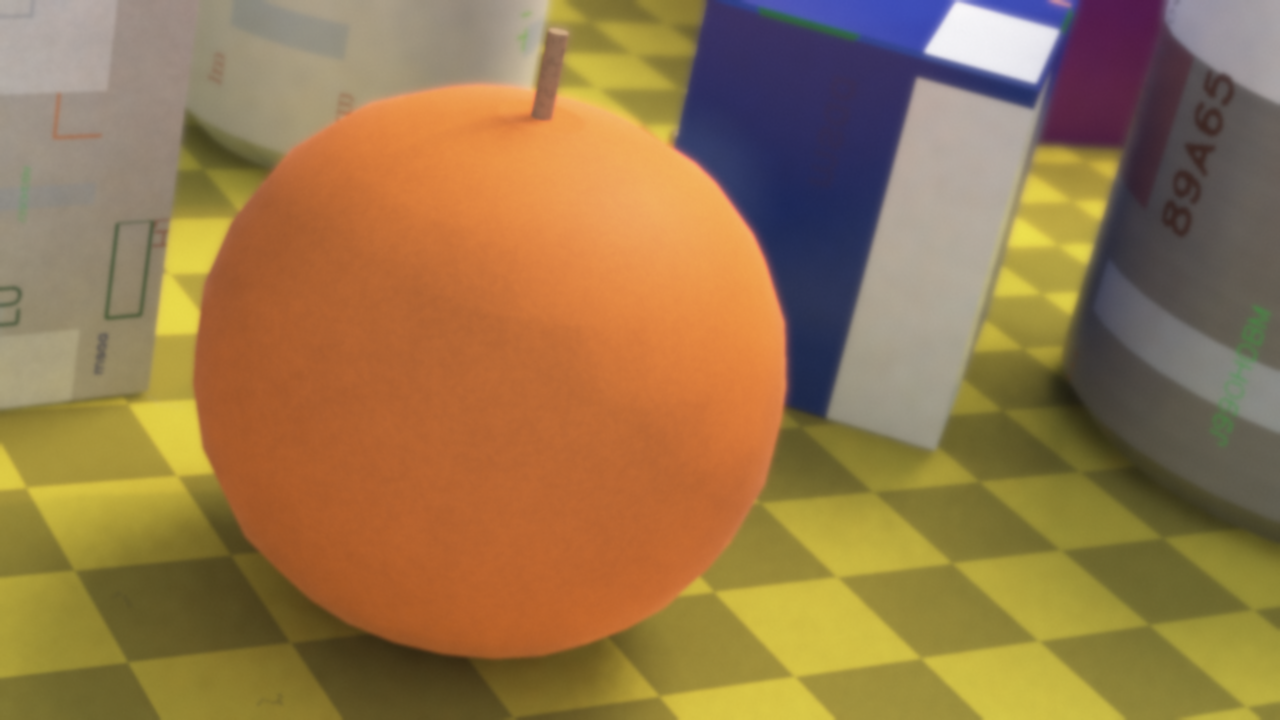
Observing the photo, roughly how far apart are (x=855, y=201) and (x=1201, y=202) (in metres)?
0.050

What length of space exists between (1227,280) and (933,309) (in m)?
0.042

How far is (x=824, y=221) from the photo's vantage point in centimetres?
34.9

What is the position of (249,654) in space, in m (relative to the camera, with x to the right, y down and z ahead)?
(-0.045, 0.034, 0.273)

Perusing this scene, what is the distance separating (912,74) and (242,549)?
4.62 inches

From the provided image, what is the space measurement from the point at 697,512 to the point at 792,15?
4.12 inches

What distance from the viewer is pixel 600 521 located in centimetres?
25.3

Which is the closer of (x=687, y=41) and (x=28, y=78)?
(x=28, y=78)

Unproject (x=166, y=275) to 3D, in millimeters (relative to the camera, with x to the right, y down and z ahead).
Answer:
(-72, -13, 360)

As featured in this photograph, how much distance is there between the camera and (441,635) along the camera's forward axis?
262 mm

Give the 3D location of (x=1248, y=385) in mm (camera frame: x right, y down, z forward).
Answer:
(88, 4, 344)

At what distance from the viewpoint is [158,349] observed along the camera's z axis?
337 mm

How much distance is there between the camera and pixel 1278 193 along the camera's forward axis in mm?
335

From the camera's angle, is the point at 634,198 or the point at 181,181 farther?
the point at 181,181

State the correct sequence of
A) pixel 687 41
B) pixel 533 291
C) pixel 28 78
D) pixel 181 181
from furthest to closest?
pixel 687 41
pixel 181 181
pixel 28 78
pixel 533 291

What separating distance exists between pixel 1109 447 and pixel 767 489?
67 millimetres

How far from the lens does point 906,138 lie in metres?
0.341

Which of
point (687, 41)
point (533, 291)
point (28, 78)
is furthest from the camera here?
point (687, 41)

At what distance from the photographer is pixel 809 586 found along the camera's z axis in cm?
31.4

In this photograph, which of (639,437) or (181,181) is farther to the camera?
(181,181)

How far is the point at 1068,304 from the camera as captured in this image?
426mm

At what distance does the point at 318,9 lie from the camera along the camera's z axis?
0.387 meters

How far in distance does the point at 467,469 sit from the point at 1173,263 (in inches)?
5.71
